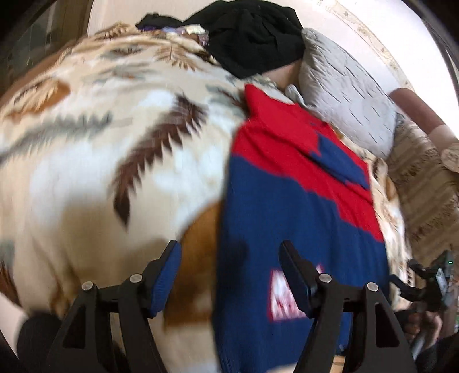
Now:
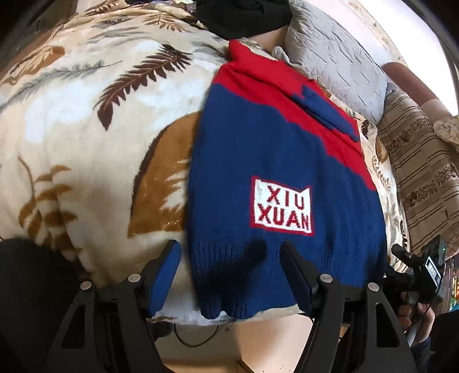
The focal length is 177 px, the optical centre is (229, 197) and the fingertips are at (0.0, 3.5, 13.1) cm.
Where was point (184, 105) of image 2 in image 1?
[204, 189]
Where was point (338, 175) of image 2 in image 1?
[350, 241]
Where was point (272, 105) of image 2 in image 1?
[291, 175]
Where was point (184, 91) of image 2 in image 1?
[203, 166]
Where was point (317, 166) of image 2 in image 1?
[332, 240]
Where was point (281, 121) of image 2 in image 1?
[300, 193]
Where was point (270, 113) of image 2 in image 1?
[290, 186]
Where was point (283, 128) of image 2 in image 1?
[301, 201]
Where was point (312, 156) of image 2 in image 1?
[327, 227]
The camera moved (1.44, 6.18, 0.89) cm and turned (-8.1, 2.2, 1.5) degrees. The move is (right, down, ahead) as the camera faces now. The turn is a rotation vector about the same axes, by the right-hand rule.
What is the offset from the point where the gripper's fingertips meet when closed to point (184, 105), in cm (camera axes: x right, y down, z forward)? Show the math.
Same point in image 1: (204, 189)
Lens distortion: too large to triangulate
Depth: about 15.8 cm
Right of the camera: about -4.6 cm
Down from the camera: about -9.4 cm
Offset = (right, down, depth) - fingertips = (-4.6, -9.4, 15.8) - (0.0, 3.5, 13.1) = (-4.6, -12.9, 2.7) cm
Would closing now pinch that exact spot? no
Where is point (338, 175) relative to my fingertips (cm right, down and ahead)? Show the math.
Same point in image 1: (350, 241)
Lens distortion: too large to triangulate
Depth: about 20.5 cm
Right of the camera: about 14.8 cm
Down from the camera: about -3.0 cm
Offset = (right, down, depth) - fingertips = (14.8, -3.0, 20.5) - (0.0, 3.5, 13.1) = (14.8, -6.5, 7.4) cm
Would closing now pinch that exact spot? no
